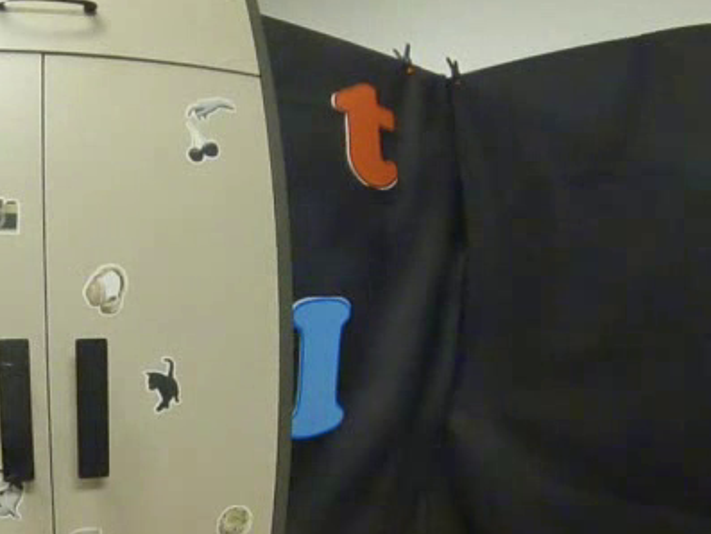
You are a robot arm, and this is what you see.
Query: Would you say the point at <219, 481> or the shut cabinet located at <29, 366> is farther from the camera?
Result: Probably the point at <219, 481>.
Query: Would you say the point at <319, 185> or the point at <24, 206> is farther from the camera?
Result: Probably the point at <319, 185>.
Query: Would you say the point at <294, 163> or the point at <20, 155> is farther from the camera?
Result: Probably the point at <294, 163>.
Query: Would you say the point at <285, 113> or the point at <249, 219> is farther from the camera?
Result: Probably the point at <285, 113>.
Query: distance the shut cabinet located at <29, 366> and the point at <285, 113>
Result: About 31.3in.
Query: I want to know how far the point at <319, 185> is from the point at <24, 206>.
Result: About 27.7in.
